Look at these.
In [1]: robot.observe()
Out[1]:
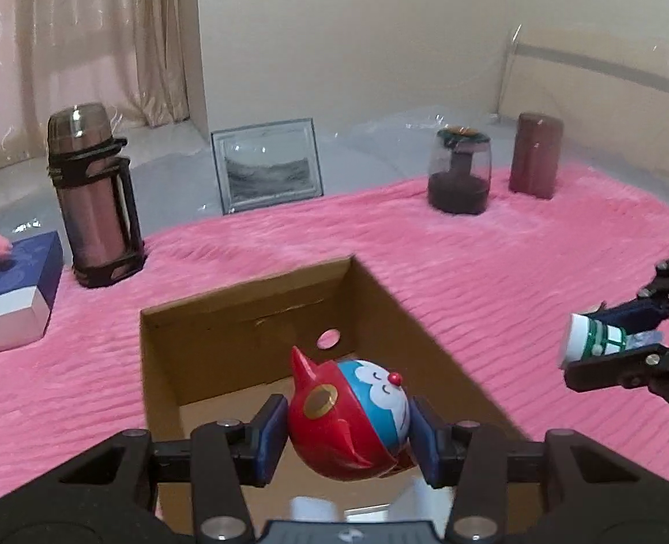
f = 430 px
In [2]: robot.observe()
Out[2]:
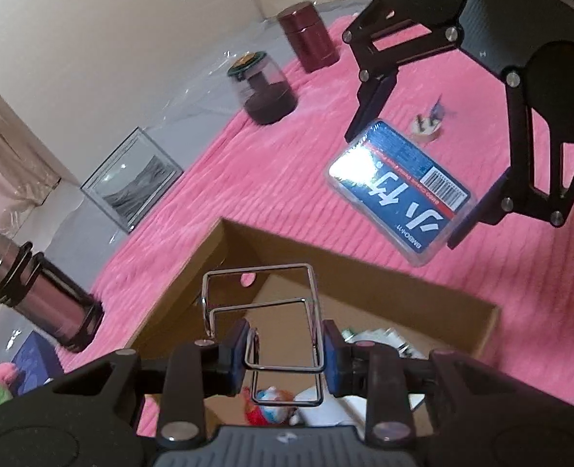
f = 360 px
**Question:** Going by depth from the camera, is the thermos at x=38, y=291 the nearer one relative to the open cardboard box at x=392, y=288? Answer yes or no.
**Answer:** No

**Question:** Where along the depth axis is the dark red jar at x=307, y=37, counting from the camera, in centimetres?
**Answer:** I'd estimate 85.2 cm.

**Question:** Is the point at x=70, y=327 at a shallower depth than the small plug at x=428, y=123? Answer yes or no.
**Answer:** No

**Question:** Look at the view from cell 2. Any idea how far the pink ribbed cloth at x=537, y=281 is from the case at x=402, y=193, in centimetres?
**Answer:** approx 23.0 cm

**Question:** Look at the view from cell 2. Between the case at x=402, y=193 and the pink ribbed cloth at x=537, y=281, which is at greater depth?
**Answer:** That's the pink ribbed cloth.

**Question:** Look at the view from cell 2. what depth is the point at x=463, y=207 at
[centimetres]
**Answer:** It's 20.2 cm away.

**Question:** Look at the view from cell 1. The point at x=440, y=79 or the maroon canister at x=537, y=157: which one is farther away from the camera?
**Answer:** The point at x=440, y=79, it's more distant.

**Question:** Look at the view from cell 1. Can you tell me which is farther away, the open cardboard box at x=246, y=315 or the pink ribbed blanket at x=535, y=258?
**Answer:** The pink ribbed blanket.

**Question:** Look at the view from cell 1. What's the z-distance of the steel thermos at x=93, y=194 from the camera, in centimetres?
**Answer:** Around 57.0 cm.

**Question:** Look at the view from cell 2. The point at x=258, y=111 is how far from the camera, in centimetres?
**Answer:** 79.5 cm or so.

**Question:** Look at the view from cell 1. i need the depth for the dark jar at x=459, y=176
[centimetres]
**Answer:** 78.2 cm, roughly.

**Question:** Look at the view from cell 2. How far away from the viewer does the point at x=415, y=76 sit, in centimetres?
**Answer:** 66.9 cm, roughly.

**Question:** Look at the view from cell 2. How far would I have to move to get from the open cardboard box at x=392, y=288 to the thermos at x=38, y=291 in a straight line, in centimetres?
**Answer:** Around 60.9 cm, point to point.

